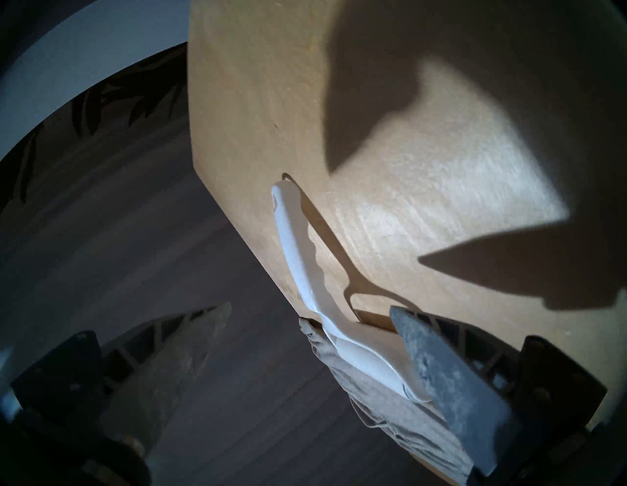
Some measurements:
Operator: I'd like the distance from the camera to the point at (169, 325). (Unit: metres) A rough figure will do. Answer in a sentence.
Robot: Seen from the camera, the point at (169, 325) lies at a depth of 0.08 meters.
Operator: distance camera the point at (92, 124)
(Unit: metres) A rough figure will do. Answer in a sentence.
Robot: Seen from the camera, the point at (92, 124) lies at a depth of 0.64 meters.
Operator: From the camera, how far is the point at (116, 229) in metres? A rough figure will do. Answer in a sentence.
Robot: The distance between the lens and the point at (116, 229) is 0.90 meters.
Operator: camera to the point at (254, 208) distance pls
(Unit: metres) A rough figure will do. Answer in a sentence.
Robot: Seen from the camera, the point at (254, 208) lies at a depth of 0.32 meters.
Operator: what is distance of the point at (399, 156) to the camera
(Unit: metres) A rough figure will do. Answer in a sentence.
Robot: Judging by eye, the point at (399, 156) is 0.10 meters from the camera.
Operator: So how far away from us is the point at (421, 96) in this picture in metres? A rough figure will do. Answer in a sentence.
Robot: The point at (421, 96) appears at a camera distance of 0.08 meters.
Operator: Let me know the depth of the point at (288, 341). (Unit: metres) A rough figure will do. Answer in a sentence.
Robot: The point at (288, 341) has a depth from the camera of 1.23 meters.
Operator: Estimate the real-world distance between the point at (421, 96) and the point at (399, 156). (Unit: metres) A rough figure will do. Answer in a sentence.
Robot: The real-world distance between the point at (421, 96) and the point at (399, 156) is approximately 0.03 meters.
